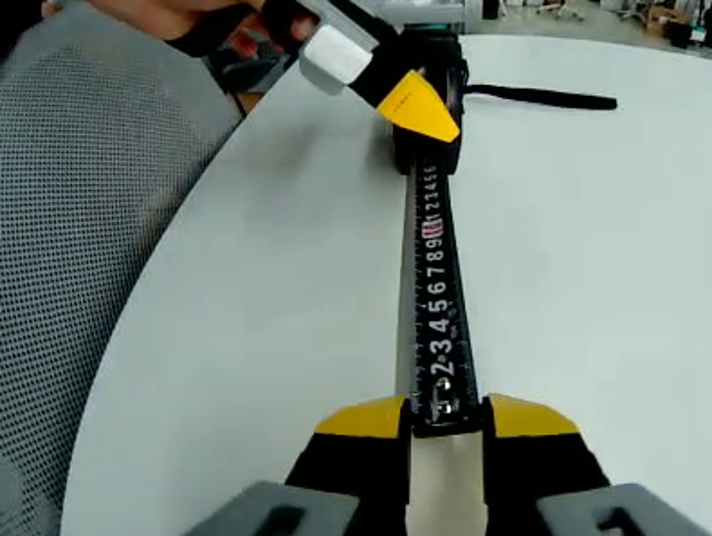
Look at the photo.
Q: How far is the spot at pixel (390, 434) away from the spot at pixel (164, 91)? (Unit: inches)
A: 13.2 inches
Q: What distance separates the spot at pixel (628, 36) from the camera? (Unit: inches)
A: 101.6 inches
Q: From the viewpoint of this shot, is the spot at pixel (172, 53) under 20 inches away? Answer yes or no.
A: yes
Q: How far does the camera sit from the spot at pixel (390, 434)? (Unit: inches)
A: 3.5 inches
Q: Between the spot at pixel (191, 493) and the spot at pixel (164, 91), which is further from where the shot was taken?
A: the spot at pixel (164, 91)
Q: Please tell me the depth of the spot at pixel (485, 277) as seen from the camera. (Unit: inches)
A: 7.2 inches
